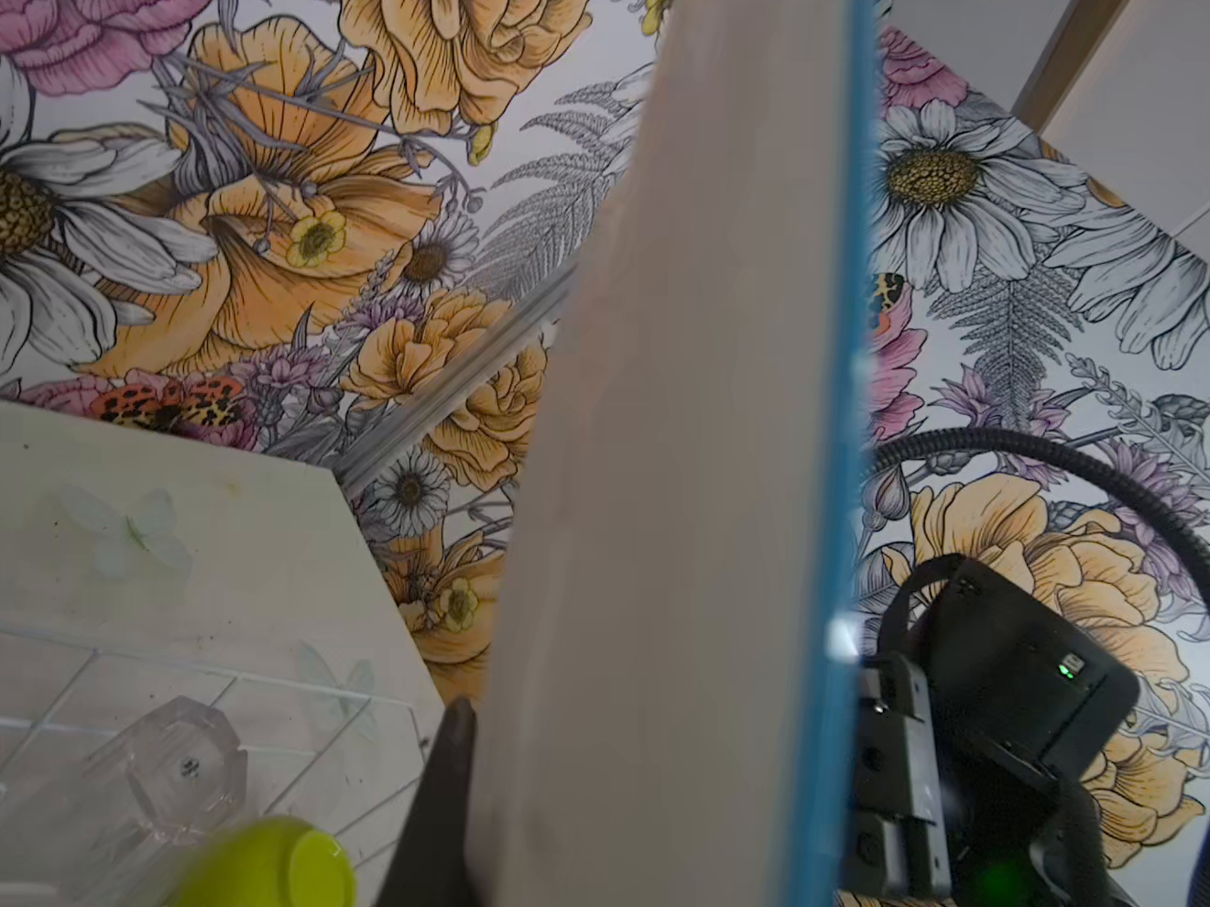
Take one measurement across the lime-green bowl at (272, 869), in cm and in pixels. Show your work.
Real size ≈ 9.4 cm
Edge pixels: (191, 868), (355, 896)
Apparent size = sqrt((355 - 191)^2 + (896 - 868)^2) = 166 px
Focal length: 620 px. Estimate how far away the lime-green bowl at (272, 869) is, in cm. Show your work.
Distance from the camera = focal length * real size / apparent size = 620 * 9.4 / 166 = 35.1 cm
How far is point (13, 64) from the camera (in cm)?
36.2
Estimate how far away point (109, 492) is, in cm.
52.3
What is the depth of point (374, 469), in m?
0.92
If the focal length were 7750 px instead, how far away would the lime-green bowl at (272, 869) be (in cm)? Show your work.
Distance from the camera = focal length * real size / apparent size = 7750 * 9.4 / 166 = 438.9 cm
